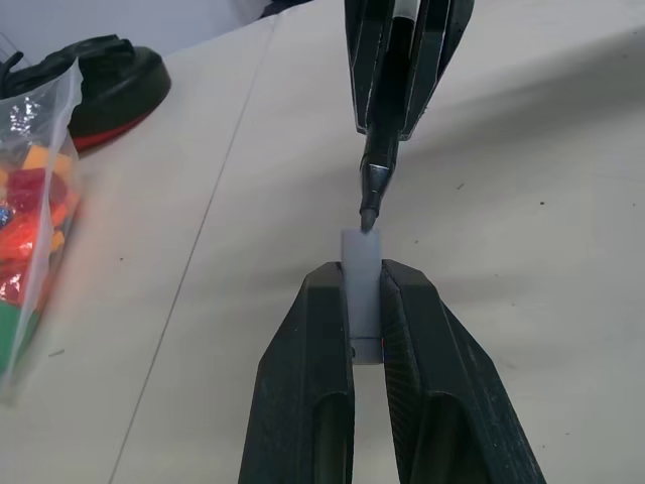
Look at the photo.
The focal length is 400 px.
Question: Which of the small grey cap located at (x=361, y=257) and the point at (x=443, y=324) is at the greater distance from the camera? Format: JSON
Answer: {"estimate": "small grey cap located at (x=361, y=257)"}

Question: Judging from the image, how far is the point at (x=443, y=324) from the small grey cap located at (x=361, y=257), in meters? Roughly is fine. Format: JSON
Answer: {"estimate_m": 0.03}

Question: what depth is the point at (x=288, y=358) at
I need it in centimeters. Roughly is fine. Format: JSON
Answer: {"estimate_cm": 7}

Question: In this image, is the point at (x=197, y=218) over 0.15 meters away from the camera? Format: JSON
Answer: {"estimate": true}

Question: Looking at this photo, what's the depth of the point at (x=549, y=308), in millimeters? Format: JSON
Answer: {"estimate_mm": 162}

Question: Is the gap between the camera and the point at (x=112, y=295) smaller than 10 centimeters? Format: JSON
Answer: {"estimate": false}

